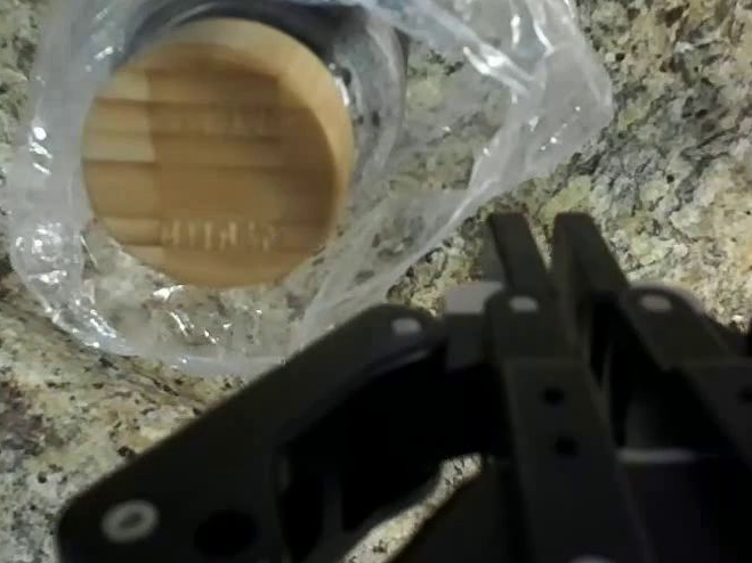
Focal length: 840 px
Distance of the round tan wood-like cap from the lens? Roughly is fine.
0.15 meters
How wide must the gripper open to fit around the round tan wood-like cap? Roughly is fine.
0.05 meters
